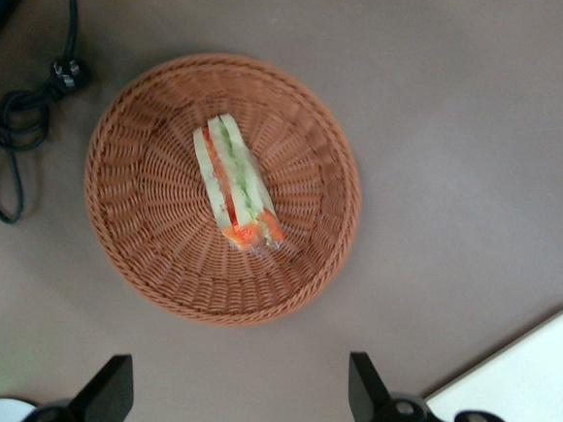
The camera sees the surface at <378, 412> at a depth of 11 cm.
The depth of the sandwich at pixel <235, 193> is 33 cm.
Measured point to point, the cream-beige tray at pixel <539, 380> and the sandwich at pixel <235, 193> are 46 cm apart.
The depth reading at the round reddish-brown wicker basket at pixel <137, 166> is 43 cm.
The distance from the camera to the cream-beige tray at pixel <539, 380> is 47 cm.
